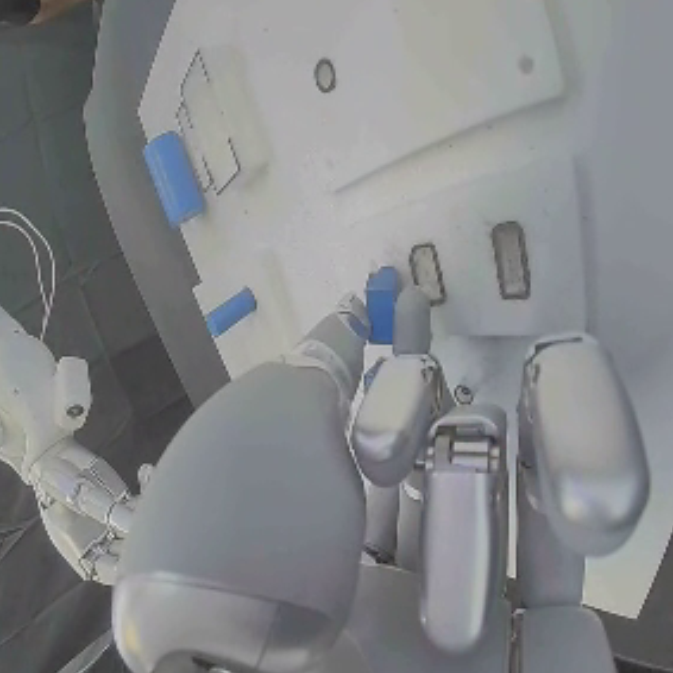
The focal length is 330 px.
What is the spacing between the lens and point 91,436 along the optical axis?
0.850 metres

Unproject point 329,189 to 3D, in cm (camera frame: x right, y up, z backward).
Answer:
(-0.4, 6.0, -15.7)

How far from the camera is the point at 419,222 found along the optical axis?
0.424ft

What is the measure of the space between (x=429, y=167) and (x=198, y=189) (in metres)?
0.198

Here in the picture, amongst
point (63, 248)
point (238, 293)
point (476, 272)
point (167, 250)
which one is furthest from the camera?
point (63, 248)

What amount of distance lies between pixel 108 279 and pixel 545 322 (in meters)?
1.167

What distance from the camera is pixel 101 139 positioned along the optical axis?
16.85 inches

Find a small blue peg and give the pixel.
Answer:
[381,300]

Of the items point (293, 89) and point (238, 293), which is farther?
point (238, 293)

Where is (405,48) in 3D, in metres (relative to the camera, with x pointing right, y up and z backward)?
(0.025, 0.086, -0.101)

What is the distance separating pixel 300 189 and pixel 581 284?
14.1 cm

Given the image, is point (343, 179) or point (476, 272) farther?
point (343, 179)

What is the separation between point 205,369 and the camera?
1.560 ft

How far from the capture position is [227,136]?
0.170 m

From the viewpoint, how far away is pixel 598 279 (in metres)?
0.092

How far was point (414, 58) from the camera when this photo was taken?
0.329ft

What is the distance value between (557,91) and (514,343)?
0.268 feet

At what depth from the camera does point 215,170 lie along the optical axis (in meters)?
0.192
